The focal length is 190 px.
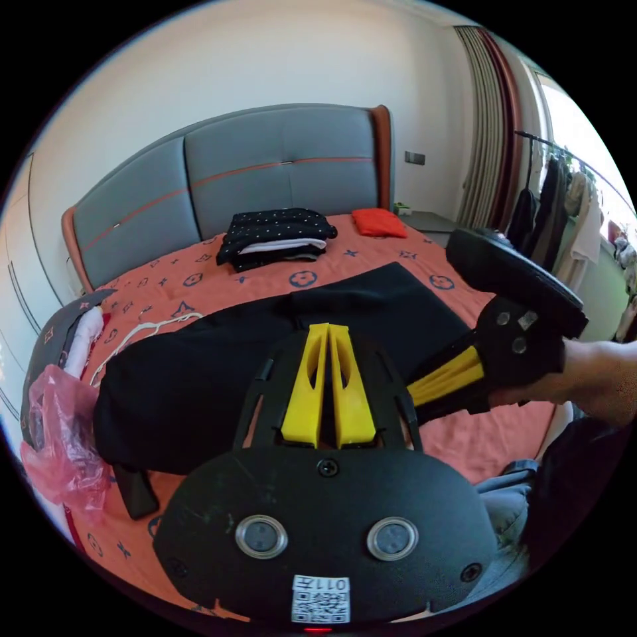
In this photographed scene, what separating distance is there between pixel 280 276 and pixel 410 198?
1165mm

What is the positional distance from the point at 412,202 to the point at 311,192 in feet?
2.578

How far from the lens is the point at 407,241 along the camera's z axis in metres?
0.572

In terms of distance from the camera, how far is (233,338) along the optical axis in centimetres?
28.1

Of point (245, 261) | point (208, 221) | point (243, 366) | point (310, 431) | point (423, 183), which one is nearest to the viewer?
point (310, 431)

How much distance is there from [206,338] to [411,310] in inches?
14.03

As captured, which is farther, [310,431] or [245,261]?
[245,261]

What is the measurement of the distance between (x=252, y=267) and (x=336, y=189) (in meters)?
0.587

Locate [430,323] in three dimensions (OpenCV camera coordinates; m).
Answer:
(0.187, 0.000, 0.287)

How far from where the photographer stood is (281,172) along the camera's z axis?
63.6 cm

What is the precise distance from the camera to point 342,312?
31.5 cm

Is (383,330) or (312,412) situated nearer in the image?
(312,412)

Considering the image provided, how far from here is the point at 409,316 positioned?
0.987 feet

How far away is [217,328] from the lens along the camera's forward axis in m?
0.294

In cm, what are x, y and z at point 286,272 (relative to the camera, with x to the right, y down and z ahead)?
(-8.9, -13.0, 46.0)

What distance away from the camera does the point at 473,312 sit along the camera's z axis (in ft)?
1.047

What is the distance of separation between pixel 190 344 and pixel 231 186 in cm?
73.5

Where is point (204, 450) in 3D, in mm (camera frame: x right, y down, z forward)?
(-133, 144, 158)

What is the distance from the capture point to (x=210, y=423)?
0.182 meters

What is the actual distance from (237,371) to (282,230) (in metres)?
0.385

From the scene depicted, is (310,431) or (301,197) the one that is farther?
(301,197)

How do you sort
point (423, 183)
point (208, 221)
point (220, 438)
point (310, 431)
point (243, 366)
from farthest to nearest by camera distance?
point (423, 183)
point (208, 221)
point (243, 366)
point (220, 438)
point (310, 431)

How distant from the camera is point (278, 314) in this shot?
1.047ft
